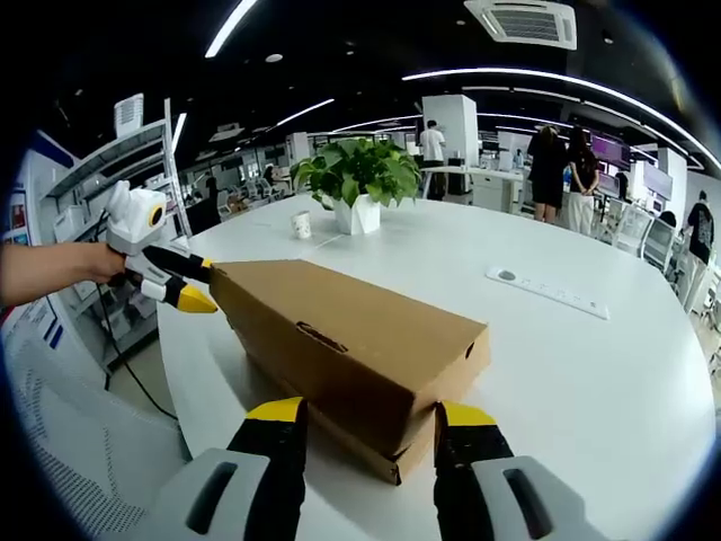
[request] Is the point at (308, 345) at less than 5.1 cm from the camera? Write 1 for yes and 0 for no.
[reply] 0
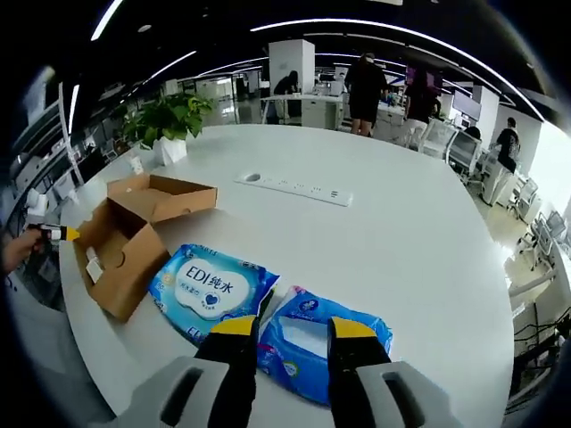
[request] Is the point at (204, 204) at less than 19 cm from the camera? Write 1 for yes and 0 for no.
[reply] 0
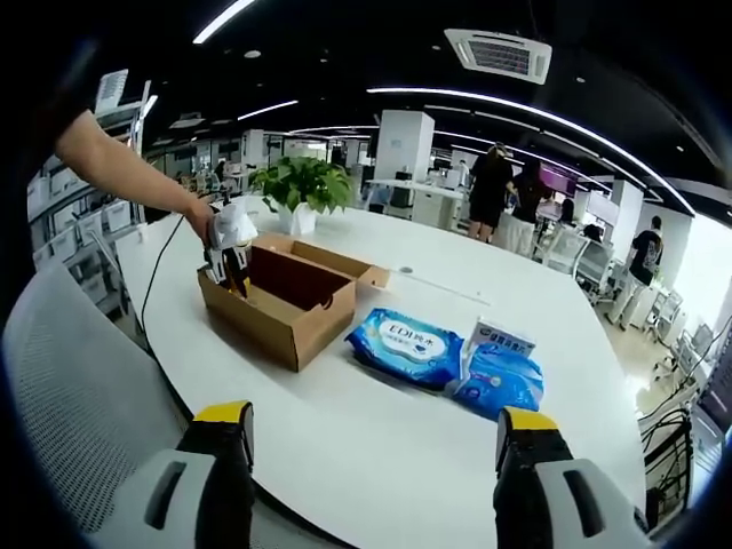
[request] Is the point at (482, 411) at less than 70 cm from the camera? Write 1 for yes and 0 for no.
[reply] 1
